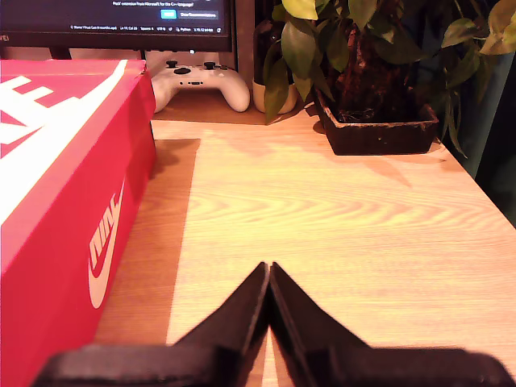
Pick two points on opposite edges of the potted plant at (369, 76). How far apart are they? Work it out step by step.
True size ~ 25.7 cm
Endpoints: (264, 76), (488, 76)
Size in the image = 488 - 264 = 224 px
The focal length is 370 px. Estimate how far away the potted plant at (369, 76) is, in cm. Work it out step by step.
Depth = focal length * true size / size in the image = 370 * 25.7 / 224 = 42.5 cm
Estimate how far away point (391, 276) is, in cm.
29.2
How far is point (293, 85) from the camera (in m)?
0.508
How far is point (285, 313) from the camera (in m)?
0.093
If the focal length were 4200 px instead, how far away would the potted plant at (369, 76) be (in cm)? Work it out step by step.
Depth = focal length * true size / size in the image = 4200 * 25.7 / 224 = 481.9 cm
